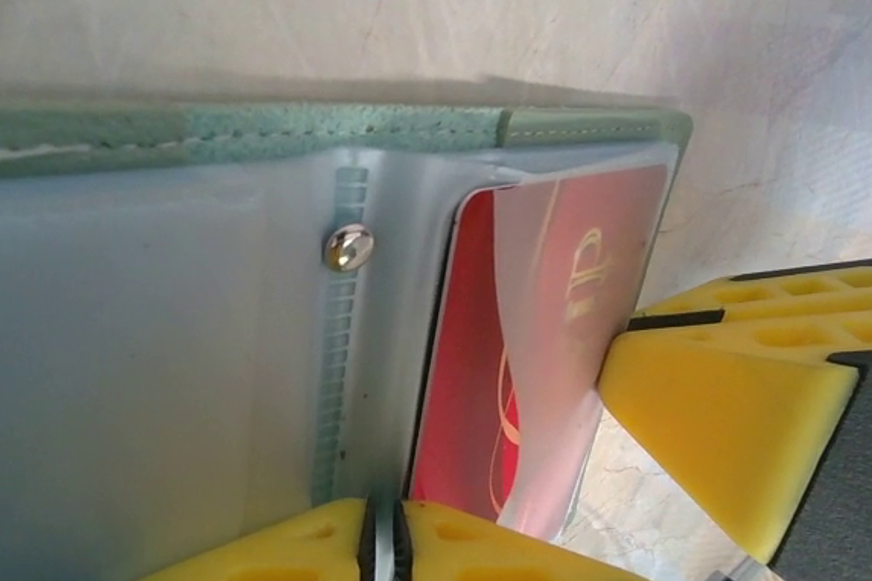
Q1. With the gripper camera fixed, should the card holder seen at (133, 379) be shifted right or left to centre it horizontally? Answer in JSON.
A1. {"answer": "right"}

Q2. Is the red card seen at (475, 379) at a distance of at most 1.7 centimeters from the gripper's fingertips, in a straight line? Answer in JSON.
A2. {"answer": false}

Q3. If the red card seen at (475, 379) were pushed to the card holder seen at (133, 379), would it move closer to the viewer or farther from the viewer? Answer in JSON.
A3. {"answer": "closer"}

